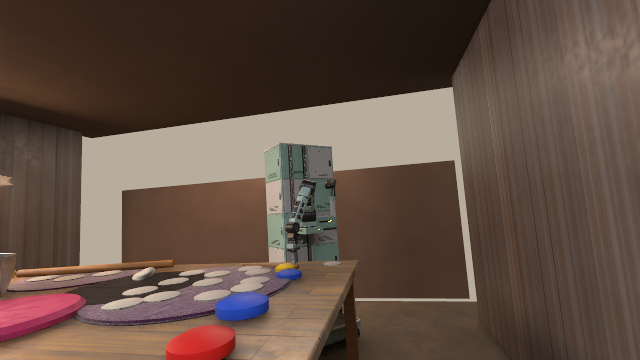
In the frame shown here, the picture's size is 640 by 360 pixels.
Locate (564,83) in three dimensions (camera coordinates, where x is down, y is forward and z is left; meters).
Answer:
(-0.387, 1.168, -0.981)

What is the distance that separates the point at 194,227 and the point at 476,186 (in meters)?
3.617

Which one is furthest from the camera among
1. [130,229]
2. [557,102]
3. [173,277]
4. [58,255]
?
[130,229]

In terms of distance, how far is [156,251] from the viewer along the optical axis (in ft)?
14.038

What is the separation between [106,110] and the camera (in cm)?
316.6

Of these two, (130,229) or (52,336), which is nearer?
(52,336)

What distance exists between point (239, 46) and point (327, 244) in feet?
5.866

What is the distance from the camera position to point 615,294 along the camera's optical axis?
0.995m

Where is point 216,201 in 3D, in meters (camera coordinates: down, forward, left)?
(0.305, 4.132, 1.469)

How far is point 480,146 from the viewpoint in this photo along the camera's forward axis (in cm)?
222.1

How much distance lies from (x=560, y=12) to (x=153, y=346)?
1.863 metres

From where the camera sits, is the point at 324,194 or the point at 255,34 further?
the point at 324,194

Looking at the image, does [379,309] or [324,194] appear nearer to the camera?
[324,194]

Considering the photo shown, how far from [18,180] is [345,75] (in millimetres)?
3671

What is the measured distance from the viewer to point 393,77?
279.7cm

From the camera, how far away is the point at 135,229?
4.393m

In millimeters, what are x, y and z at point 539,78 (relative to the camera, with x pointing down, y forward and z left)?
(-468, 1343, -1013)

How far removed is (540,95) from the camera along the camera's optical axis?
1.347 meters

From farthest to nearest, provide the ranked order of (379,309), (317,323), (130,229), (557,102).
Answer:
(130,229) > (379,309) > (557,102) > (317,323)

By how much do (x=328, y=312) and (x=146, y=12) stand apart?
1922mm

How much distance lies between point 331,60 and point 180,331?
7.052 ft

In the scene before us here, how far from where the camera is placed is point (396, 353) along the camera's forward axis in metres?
2.195

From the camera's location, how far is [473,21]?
6.561 ft
